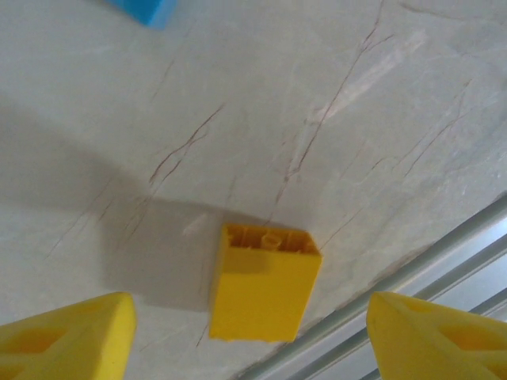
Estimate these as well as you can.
Input: Quick one: depth of the yellow brick? Roughly is fine.
Output: 4 in
